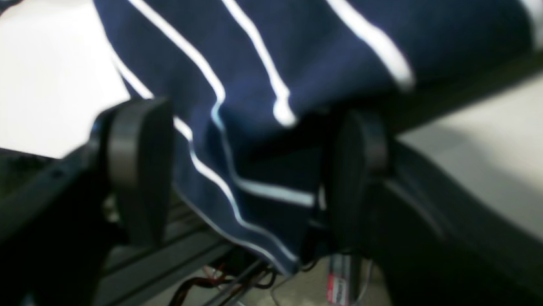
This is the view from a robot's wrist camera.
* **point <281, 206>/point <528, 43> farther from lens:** point <281, 206>
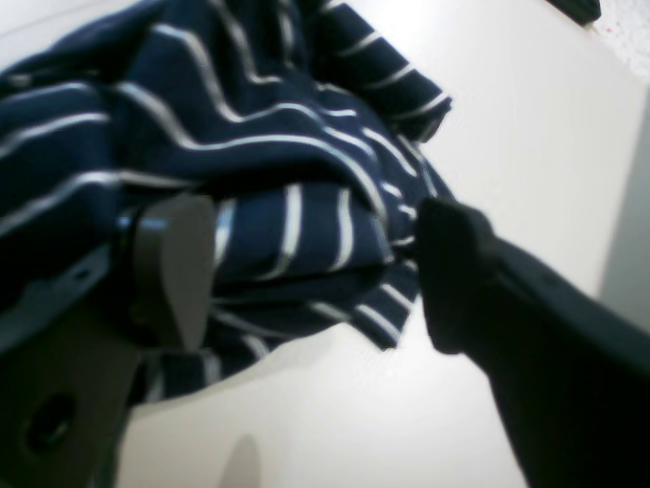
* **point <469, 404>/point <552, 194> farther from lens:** point <552, 194>
